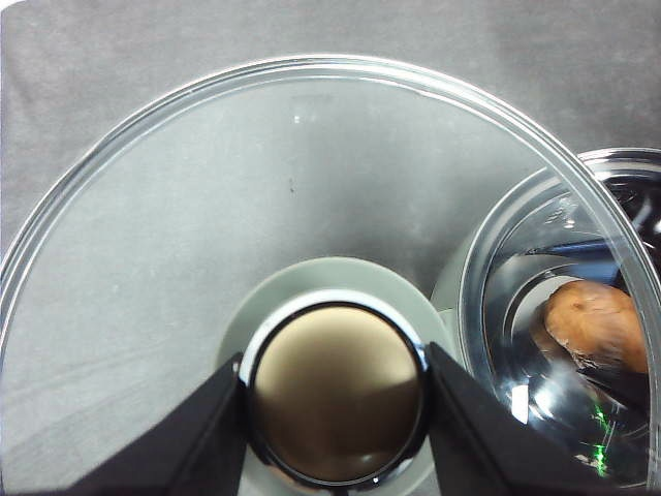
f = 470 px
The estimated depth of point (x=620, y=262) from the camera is 174 millimeters.
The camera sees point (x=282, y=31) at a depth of 549 millimeters.
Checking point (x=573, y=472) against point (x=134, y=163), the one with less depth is point (x=573, y=472).
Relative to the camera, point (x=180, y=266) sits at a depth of 452 millimeters.
